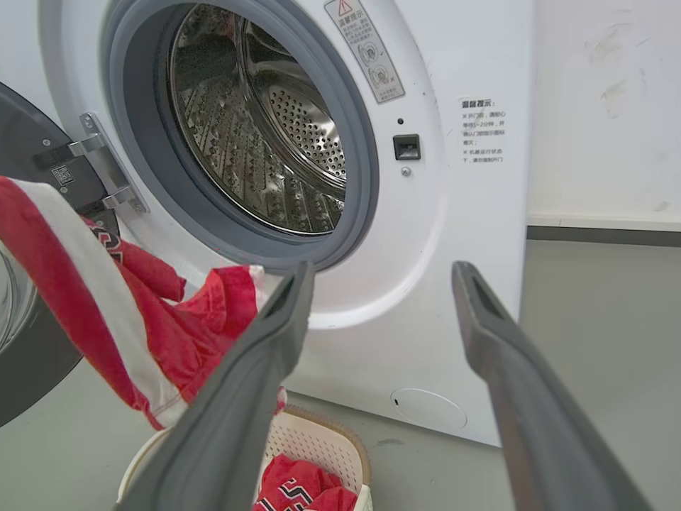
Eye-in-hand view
Input: Guess how far pixel (x=620, y=395) is from the lens. Tell me briefly.
Output: Approximately 52.4 cm.
Input: From where the camera is, is pixel (x=314, y=402) the more distant one compared to pixel (x=513, y=211)?
Output: yes
Input: Let me know whether pixel (x=121, y=199) is farther from the camera than 27 cm.
Output: yes
